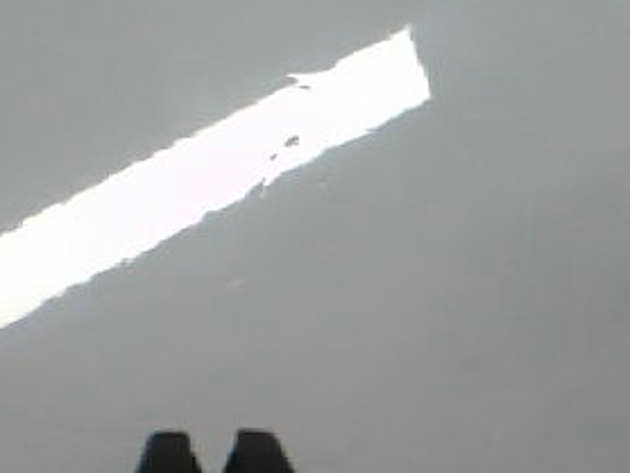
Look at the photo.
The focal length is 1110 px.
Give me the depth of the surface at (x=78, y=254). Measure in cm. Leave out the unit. 33.1
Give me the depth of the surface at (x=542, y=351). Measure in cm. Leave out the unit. 33.6
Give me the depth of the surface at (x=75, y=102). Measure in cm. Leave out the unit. 35.6
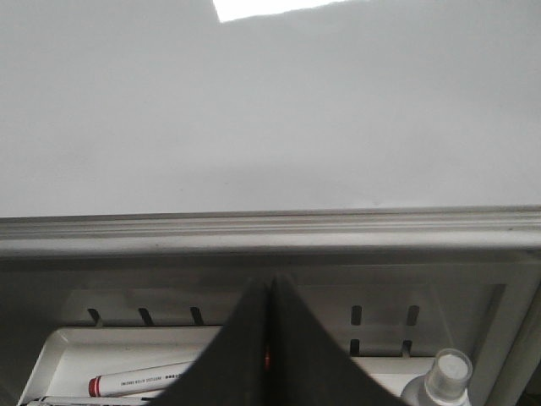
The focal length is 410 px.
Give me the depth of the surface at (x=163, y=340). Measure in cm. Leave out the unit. 32.4
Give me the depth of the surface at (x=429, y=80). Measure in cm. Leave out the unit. 19.4
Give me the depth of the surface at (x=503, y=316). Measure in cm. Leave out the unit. 23.4
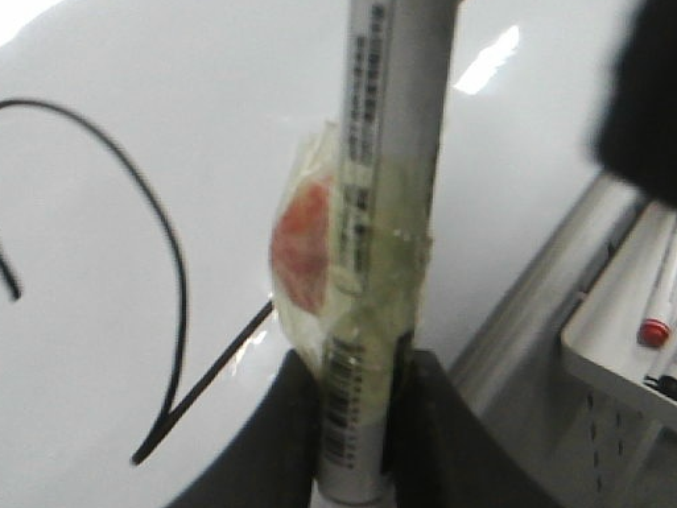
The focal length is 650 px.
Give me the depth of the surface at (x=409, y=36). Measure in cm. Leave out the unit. 7.1
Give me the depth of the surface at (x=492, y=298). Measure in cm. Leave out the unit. 22.2
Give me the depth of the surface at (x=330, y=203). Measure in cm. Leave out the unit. 8.5
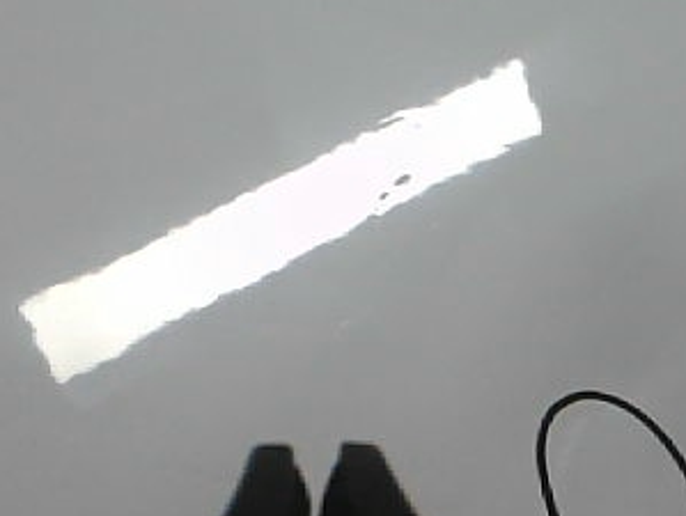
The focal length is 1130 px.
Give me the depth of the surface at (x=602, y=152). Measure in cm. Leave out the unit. 37.3
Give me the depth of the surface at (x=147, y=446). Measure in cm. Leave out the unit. 31.7
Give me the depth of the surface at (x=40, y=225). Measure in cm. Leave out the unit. 34.6
